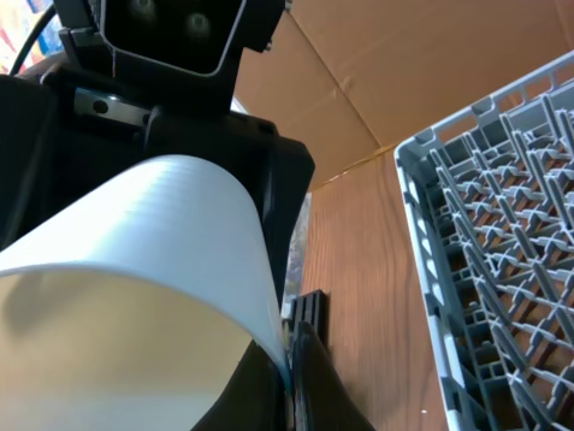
what depth is point (404, 294) at
Tell me briefly. -> About 570mm from the camera.
which is deeper point (422, 186) or point (167, 276)
Tell me briefly. -> Point (422, 186) is the more distant one.
Straight-line distance, point (422, 186) to point (167, 276)? Tell me briefly. -> approx 643mm
Let me know the depth of point (27, 193). Tell me briefly. -> Point (27, 193) sits about 113mm away.
Order point (521, 120) and point (157, 130) by distance to the camera: which is closest? Tell me briefly. -> Going with point (157, 130).
From the camera, how far is point (485, 216)? Tell me briefly. -> 560mm, roughly.
